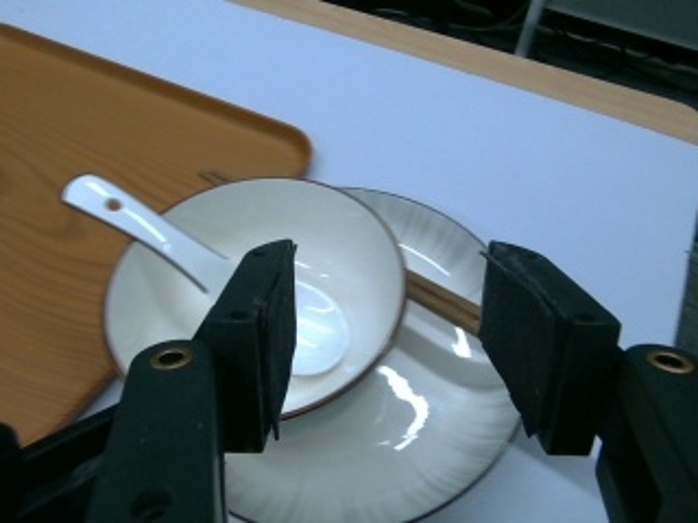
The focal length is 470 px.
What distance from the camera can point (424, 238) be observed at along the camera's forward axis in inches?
10.50

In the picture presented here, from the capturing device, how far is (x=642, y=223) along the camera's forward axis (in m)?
0.31

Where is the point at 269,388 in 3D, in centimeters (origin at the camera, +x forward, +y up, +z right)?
(7.8, -2.1, -1.3)

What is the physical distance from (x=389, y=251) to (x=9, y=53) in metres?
0.43

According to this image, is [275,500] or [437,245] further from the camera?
[437,245]

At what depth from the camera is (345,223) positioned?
0.21 m

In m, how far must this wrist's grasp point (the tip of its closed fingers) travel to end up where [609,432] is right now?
0.05

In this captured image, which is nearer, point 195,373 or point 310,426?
point 195,373

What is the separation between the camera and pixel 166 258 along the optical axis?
0.636 feet

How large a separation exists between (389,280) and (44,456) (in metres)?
0.14

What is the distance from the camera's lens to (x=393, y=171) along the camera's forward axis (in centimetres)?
33.3

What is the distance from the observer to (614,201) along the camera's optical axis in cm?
32.3

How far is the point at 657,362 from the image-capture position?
7.0cm

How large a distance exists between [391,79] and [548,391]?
14.64 inches

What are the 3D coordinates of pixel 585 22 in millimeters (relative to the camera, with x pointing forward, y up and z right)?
(1829, 928, 919)

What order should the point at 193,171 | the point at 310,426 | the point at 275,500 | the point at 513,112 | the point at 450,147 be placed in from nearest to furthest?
the point at 275,500, the point at 310,426, the point at 193,171, the point at 450,147, the point at 513,112

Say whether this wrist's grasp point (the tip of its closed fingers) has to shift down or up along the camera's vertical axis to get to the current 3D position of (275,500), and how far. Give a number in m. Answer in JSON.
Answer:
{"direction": "down", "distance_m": 0.078}

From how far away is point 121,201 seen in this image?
19.1cm

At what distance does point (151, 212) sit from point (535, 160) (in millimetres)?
271

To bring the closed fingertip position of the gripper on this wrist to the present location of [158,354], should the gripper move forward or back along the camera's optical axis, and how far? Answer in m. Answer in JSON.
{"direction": "back", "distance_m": 0.041}

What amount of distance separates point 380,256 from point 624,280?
170 mm

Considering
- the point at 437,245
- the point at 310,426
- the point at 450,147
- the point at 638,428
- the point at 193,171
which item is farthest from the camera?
the point at 450,147

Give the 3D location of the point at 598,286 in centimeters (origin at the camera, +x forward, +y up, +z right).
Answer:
(27.6, -1.5, 14.6)

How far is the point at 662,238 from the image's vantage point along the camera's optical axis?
0.30 metres

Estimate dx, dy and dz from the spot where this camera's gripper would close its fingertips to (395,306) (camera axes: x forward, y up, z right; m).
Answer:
(0.065, -0.008, 0.009)

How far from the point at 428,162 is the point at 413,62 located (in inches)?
5.41
